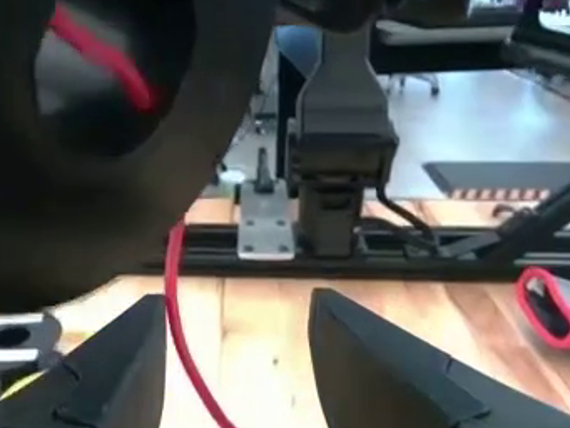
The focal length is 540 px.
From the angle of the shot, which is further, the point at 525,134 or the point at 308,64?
the point at 525,134

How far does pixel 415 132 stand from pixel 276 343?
3112mm

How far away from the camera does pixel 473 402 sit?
6.6 centimetres

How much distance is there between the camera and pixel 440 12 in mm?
239

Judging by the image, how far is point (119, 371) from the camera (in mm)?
66

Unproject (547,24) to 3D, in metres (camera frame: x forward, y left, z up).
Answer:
(0.121, -0.052, 0.039)

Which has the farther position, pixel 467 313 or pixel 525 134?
pixel 525 134

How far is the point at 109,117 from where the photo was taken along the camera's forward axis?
62 mm

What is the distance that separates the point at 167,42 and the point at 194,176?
0.021 m

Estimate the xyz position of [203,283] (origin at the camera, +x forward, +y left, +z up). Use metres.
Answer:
(0.475, 0.074, -0.062)

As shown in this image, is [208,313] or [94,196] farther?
[208,313]

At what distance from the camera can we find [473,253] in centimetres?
49.3

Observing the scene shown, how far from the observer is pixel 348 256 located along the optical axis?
49.5 centimetres

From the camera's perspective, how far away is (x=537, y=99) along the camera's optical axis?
413.8 centimetres

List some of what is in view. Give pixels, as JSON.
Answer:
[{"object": "red cord", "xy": [179, 335]}]

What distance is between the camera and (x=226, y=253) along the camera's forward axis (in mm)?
493

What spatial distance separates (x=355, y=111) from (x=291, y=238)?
5.15 inches

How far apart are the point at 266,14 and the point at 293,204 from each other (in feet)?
1.611
